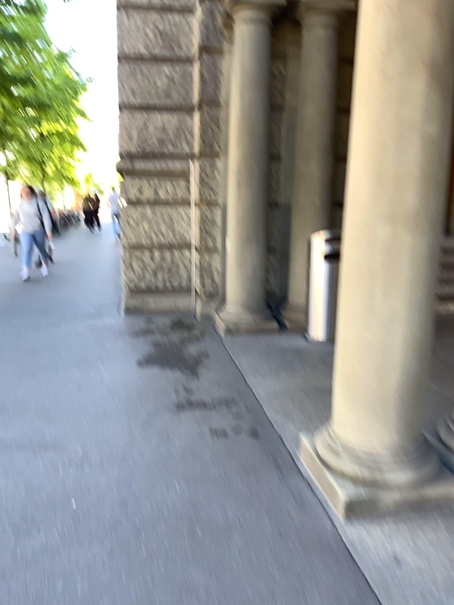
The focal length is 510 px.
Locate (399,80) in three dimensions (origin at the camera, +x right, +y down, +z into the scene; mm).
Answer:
(669, -859, 1971)

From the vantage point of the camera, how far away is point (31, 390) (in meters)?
3.67

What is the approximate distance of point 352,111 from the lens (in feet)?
6.95

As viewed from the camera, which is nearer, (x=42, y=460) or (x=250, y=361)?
(x=42, y=460)

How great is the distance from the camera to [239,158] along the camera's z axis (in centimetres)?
488

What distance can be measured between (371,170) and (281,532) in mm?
1556

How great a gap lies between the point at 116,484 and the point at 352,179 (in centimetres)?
181

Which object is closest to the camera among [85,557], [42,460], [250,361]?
[85,557]

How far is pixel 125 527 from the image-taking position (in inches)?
85.2

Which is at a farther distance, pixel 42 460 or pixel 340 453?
pixel 42 460

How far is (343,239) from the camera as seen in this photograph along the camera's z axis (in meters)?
2.21

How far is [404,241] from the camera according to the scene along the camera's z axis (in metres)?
2.07

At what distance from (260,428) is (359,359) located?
108cm

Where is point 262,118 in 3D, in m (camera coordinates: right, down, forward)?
(0.33, -1.75, 4.84)

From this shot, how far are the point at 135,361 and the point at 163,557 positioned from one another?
2441mm

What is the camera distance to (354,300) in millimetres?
2199

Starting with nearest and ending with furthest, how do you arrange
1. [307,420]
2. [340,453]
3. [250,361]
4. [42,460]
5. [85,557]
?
[85,557]
[340,453]
[42,460]
[307,420]
[250,361]

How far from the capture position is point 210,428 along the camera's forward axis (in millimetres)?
3102

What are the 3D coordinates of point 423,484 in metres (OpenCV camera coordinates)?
(0.86, 0.81, 2.24)

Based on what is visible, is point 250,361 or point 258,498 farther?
point 250,361

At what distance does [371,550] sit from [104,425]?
69.0 inches

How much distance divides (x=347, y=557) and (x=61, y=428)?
1.87 metres

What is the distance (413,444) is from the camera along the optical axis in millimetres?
2305
